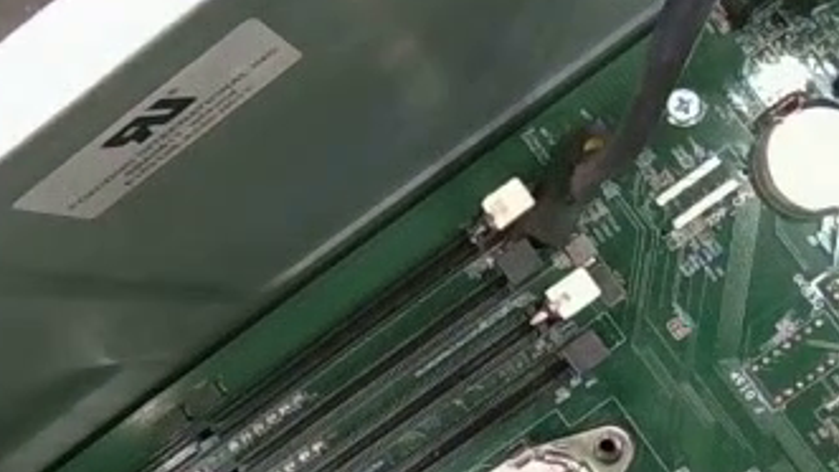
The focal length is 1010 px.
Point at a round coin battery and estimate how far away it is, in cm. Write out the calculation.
Pixel: (807, 153)
Edges: (788, 109), (837, 209)
Apparent span = √((837 - 788)² + (209 - 109)²) = 111 px
Actual span ≈ 2.2 cm
Distance from the camera = focal length × actual span / apparent span = 1010 × 2.2 / 111 = 20.0 cm
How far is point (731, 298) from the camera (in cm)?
20.0
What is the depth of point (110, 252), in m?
0.13
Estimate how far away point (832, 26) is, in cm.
20.0
